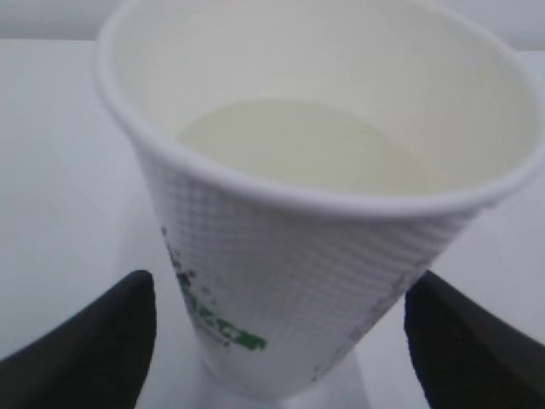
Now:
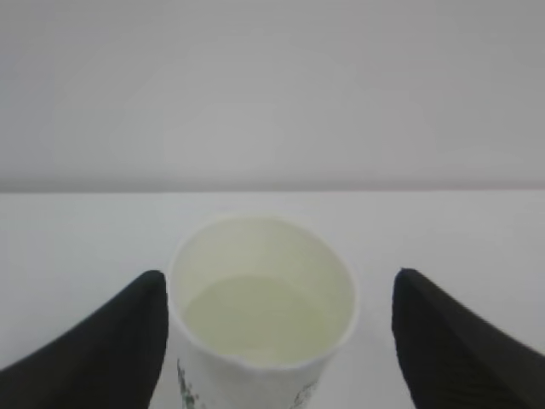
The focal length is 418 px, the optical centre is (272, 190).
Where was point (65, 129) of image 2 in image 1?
out of view
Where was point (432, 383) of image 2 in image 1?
on the gripper
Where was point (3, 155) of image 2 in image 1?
out of view
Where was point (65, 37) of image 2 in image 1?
out of view
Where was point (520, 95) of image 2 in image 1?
out of view
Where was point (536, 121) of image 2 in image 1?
out of view
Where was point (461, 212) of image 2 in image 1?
out of view
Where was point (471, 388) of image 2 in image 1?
on the gripper
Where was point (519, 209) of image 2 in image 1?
out of view
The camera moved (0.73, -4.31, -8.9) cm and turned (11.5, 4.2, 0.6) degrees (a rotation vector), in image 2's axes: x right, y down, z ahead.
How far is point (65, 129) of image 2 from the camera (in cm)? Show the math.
Same point in image 1: out of view, so can't triangulate
Depth by eye: about 39.3 cm
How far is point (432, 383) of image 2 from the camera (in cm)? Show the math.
Same point in image 1: it moves with the camera, so can't triangulate
Depth by eye: about 8.6 cm
